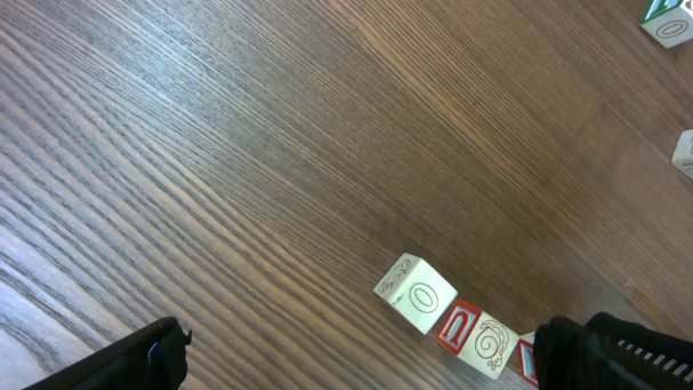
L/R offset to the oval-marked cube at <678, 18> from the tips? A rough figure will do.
22 centimetres to the right
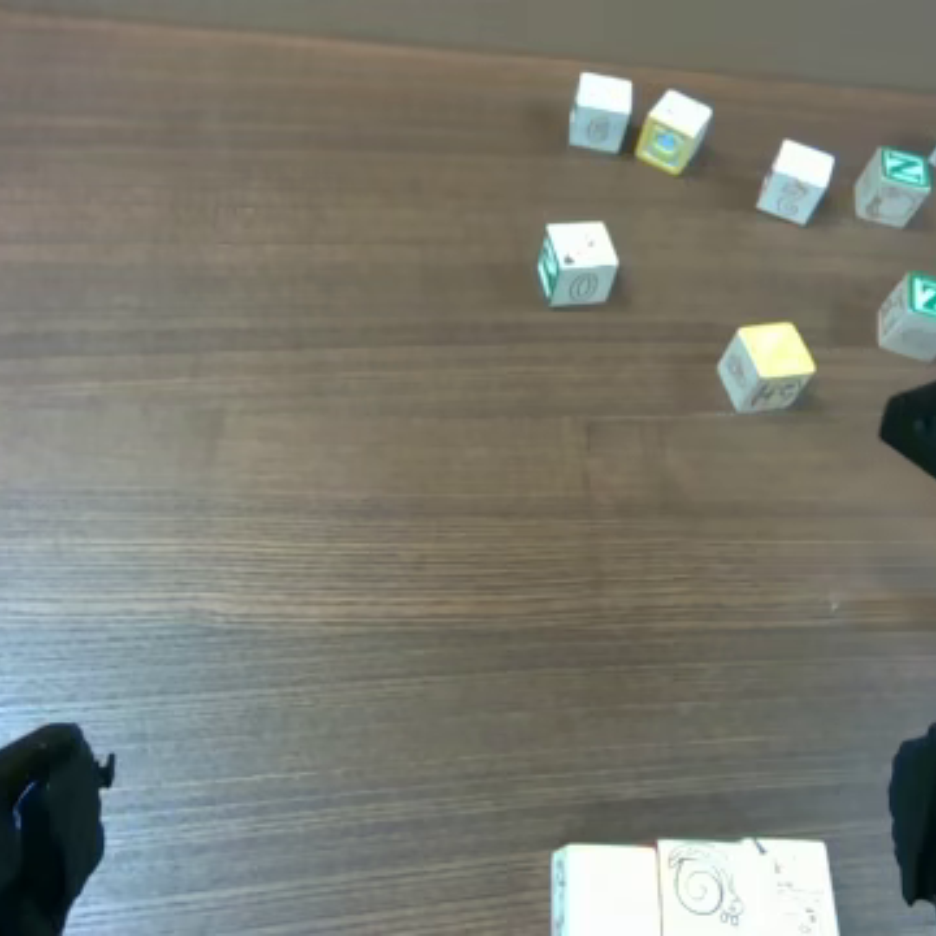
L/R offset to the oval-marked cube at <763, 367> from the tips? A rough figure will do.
12 centimetres to the right
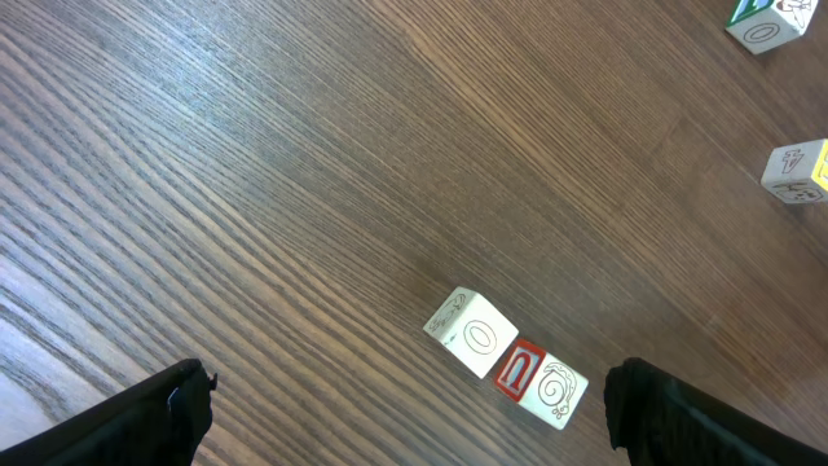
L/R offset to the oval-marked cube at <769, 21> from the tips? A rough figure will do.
22 centimetres to the right
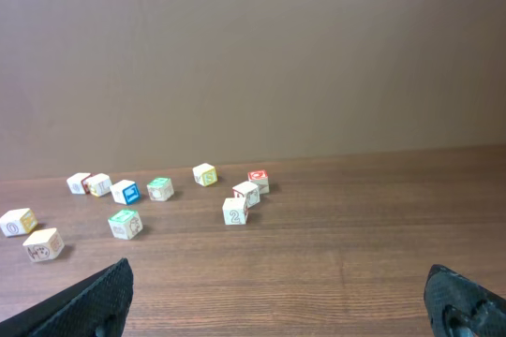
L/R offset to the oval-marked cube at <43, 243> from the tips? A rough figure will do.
31 centimetres to the left
